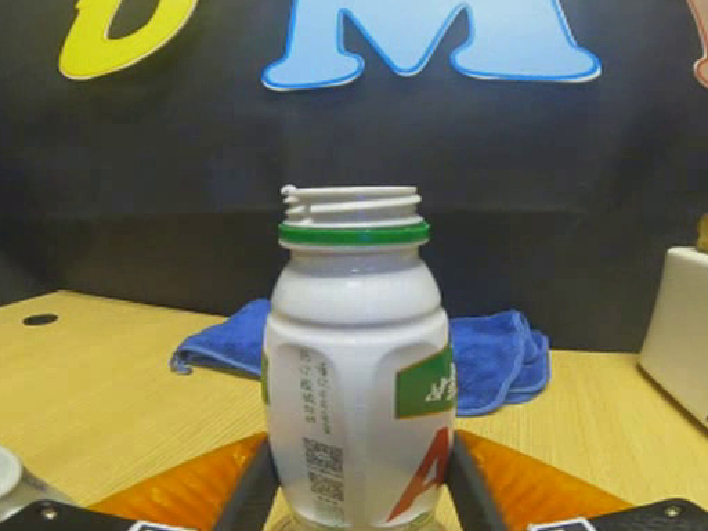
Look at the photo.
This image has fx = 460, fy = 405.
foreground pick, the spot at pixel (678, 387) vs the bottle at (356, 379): The bottle at (356, 379)
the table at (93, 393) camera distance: 34.0 cm
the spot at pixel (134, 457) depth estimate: 24.8 cm
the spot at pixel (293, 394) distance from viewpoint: 11.1 cm
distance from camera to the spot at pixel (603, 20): 35.6 cm
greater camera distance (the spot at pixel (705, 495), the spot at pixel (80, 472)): The spot at pixel (80, 472)
